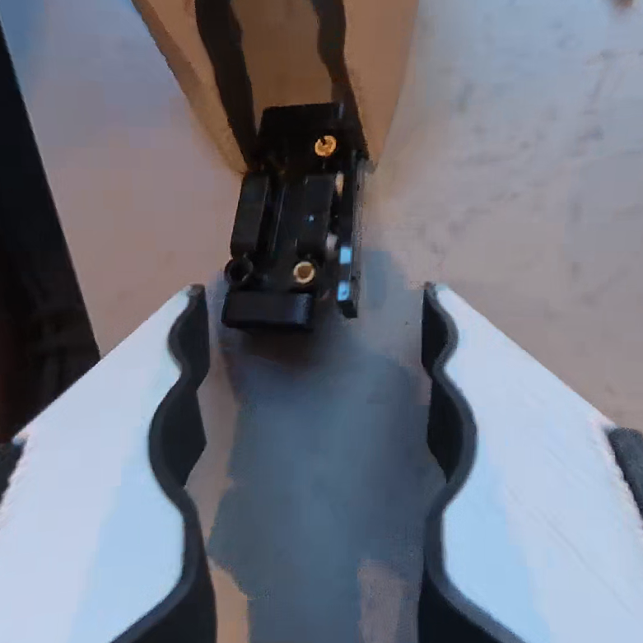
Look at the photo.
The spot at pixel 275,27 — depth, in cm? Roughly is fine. around 18 cm
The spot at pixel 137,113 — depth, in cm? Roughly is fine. around 18 cm
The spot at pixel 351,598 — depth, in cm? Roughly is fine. around 15 cm
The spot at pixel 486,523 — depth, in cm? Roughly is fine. around 8 cm
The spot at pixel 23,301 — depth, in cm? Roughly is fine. around 27 cm
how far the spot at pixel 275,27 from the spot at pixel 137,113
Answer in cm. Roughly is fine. around 4 cm
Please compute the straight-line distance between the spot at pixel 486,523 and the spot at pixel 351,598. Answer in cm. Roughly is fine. around 8 cm
